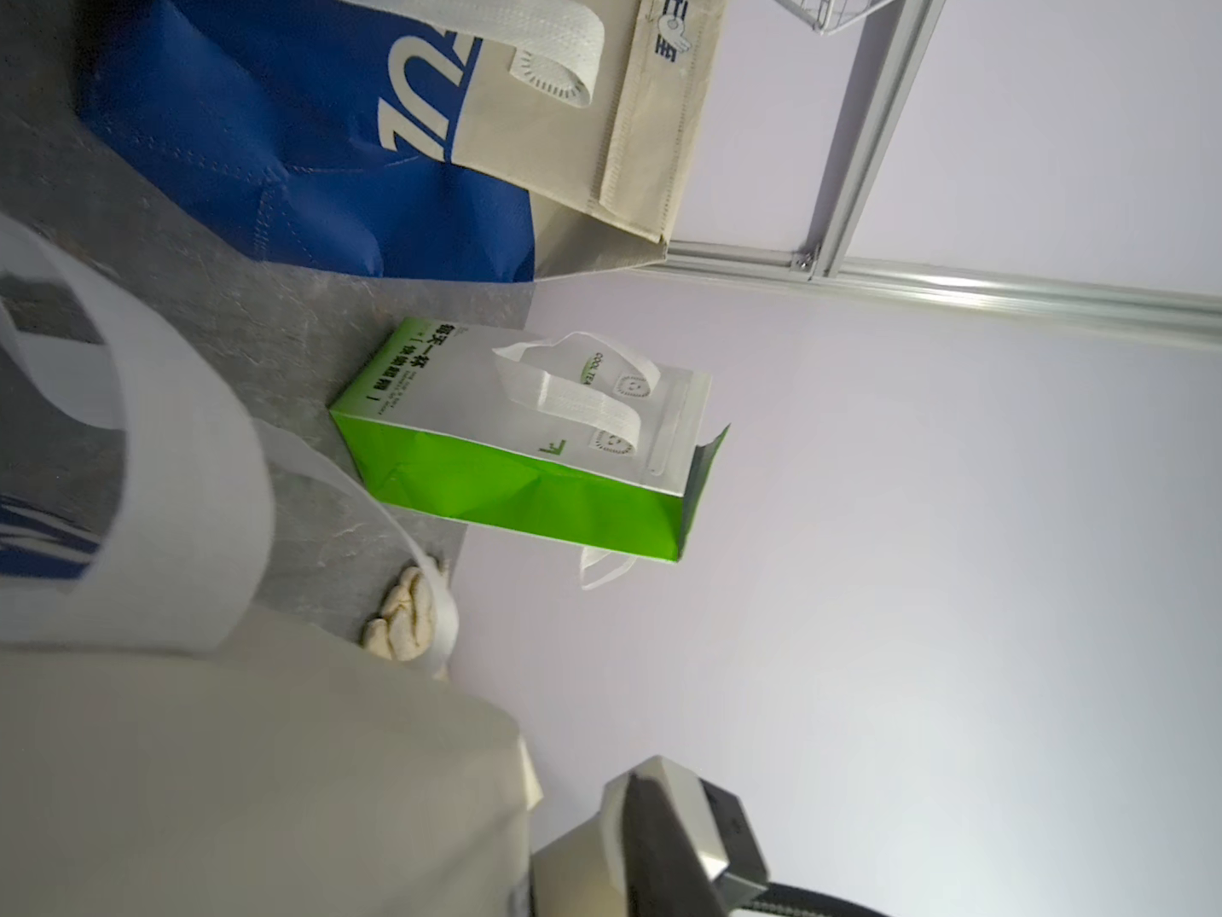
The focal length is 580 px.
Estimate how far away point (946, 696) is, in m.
0.671
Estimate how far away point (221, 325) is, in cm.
33.6
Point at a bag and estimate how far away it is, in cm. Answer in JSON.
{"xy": [368, 142], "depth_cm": 22.0}
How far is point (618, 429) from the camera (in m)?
0.378
